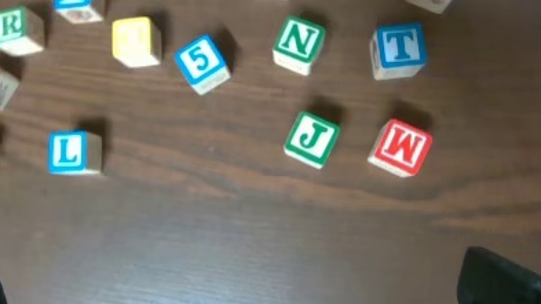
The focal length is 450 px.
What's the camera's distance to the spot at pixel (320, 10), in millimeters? 358 mm
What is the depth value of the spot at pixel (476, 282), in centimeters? 9.5 cm
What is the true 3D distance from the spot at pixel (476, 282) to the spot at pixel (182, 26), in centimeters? 31.9 cm
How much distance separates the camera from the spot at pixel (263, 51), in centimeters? 35.7 cm
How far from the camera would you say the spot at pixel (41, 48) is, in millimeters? 364 mm
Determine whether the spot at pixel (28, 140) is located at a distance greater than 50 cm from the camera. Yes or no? no
